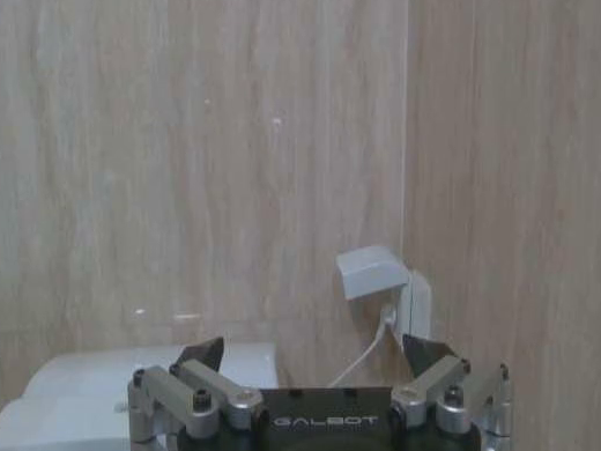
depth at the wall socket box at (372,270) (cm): 65.0
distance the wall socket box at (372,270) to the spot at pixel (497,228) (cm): 22.1
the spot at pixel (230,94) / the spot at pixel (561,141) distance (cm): 55.4
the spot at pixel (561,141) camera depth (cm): 37.2
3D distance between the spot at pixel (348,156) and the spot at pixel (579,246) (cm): 46.6
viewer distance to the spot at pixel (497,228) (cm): 47.8
